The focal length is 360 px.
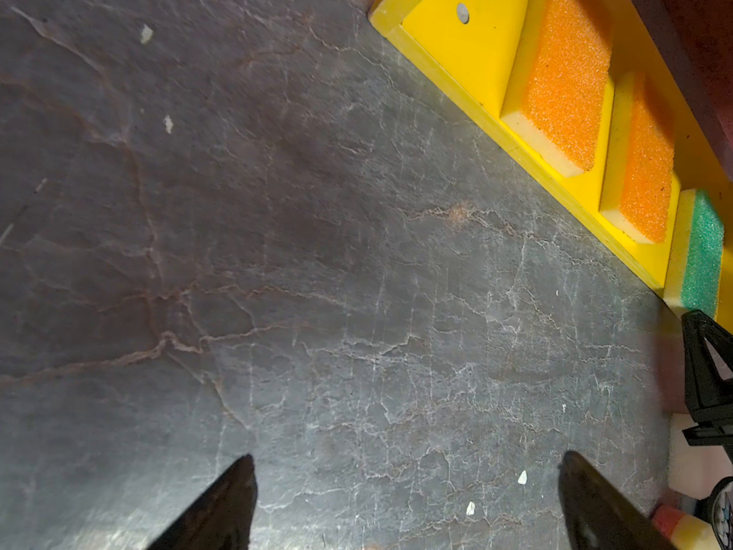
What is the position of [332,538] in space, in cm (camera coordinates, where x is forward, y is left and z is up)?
(16.7, 1.4, -11.1)

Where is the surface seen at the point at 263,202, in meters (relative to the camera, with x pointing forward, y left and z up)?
(0.154, 0.041, 0.028)

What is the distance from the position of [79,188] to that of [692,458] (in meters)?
0.533

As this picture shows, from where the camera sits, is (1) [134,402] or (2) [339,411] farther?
(2) [339,411]

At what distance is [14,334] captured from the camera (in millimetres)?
121

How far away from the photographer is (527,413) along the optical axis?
0.233m

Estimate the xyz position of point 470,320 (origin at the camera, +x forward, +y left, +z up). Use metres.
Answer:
(0.209, -0.063, -0.025)

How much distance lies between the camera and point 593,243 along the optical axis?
27.7cm

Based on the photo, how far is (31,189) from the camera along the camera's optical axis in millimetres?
122

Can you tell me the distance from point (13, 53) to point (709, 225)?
1.616 ft

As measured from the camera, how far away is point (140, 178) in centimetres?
13.5

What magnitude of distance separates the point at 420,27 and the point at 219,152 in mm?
115

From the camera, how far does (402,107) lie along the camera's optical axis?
18.7cm

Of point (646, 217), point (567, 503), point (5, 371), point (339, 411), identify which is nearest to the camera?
point (567, 503)

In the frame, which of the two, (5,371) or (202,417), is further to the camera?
(202,417)

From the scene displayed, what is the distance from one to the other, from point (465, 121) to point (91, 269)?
0.189m

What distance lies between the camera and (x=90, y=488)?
0.128 meters

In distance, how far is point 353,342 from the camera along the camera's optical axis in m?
0.173

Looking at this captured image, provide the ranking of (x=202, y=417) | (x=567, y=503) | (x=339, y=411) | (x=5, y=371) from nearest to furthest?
(x=567, y=503) < (x=5, y=371) < (x=202, y=417) < (x=339, y=411)

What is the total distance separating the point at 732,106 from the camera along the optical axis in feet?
1.430

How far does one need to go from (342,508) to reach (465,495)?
0.262ft

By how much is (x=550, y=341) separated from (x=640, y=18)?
29.2cm

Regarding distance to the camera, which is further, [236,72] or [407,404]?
[407,404]
